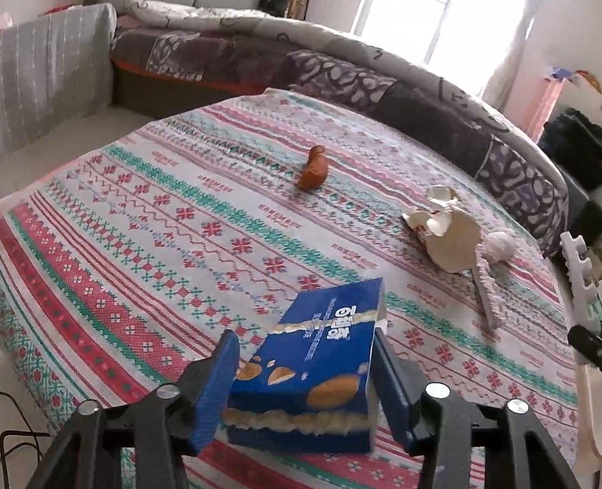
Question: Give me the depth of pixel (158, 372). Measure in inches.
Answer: Approximately 5.0 inches.

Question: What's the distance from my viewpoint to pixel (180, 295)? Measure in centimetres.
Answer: Approximately 16.5 centimetres.

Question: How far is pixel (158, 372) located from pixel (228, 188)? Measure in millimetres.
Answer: Approximately 174 millimetres.

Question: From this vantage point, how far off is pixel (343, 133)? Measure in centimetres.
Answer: Approximately 41.2 centimetres.

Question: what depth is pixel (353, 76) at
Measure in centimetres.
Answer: Approximately 58.1 centimetres.

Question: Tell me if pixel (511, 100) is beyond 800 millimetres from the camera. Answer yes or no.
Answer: Yes.

